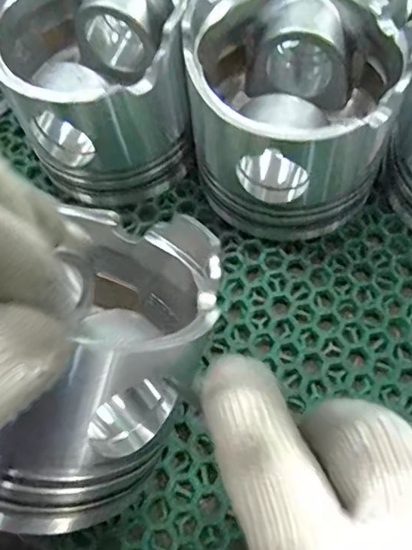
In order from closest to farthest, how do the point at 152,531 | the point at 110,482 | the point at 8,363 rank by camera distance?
the point at 8,363
the point at 110,482
the point at 152,531

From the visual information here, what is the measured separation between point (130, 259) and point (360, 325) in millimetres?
111

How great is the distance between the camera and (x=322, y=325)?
0.252m

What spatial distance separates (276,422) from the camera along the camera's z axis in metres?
0.134

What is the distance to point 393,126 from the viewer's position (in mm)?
224

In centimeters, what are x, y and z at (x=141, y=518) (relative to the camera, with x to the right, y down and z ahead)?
(-2.7, 10.1, 21.7)

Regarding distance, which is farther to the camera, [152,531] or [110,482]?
[152,531]

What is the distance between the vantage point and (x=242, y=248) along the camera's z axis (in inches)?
10.54

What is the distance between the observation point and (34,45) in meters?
0.275

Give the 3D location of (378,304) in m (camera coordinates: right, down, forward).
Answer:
(0.081, 0.014, 0.251)

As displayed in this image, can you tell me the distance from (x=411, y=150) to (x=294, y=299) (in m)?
0.086

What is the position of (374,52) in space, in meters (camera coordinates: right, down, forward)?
(0.078, -0.102, 0.249)

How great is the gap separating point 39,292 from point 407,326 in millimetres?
179

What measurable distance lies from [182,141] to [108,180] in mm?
42

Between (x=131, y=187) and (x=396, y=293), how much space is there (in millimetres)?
141

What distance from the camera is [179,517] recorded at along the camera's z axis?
216mm

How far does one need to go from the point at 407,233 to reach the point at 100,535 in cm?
19.9

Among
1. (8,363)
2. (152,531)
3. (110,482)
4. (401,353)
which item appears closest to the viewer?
(8,363)

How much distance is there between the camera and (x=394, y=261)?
259 mm

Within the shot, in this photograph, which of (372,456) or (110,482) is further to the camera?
(110,482)

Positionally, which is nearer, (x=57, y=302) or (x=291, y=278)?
(x=57, y=302)

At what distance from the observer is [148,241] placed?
207mm

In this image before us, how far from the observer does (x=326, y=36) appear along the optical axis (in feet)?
0.792
